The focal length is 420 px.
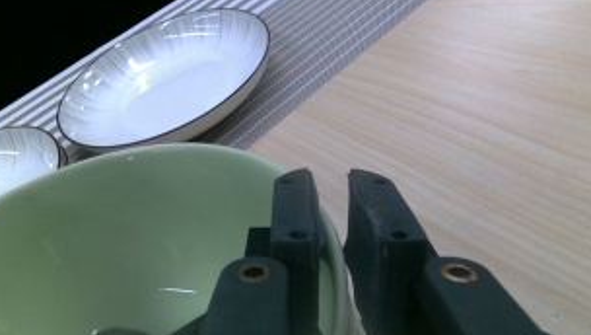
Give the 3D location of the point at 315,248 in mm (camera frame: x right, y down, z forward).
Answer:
(4, 15, 78)

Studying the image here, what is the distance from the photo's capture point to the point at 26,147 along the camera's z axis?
31.4 cm

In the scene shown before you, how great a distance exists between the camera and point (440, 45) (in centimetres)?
31.7

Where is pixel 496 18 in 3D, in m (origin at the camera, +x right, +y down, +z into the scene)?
(0.152, -0.112, 0.321)

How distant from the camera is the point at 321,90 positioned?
0.316 meters

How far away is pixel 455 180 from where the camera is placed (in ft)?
0.749

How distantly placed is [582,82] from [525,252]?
12.8 centimetres

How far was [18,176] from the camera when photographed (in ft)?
1.038

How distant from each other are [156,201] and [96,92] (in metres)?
0.241

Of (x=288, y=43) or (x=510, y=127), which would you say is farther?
(x=288, y=43)

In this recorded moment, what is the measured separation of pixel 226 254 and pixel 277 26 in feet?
0.950

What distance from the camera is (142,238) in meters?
0.182

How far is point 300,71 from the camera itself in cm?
34.2

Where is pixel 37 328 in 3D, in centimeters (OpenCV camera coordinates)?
(-10.1, 6.3, 16.1)

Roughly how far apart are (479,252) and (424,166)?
6.1 centimetres

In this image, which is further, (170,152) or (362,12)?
(362,12)

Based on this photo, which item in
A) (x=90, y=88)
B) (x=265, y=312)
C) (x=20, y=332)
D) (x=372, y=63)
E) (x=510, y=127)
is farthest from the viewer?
(x=90, y=88)

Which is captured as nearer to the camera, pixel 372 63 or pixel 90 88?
pixel 372 63

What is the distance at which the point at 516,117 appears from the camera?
248 mm

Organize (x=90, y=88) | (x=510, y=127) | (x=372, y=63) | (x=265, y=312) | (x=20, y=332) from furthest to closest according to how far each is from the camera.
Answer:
(x=90, y=88) > (x=372, y=63) > (x=510, y=127) > (x=20, y=332) > (x=265, y=312)

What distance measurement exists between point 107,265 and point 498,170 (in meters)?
0.199

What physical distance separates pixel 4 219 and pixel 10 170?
0.190 meters

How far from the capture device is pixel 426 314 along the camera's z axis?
0.066 meters
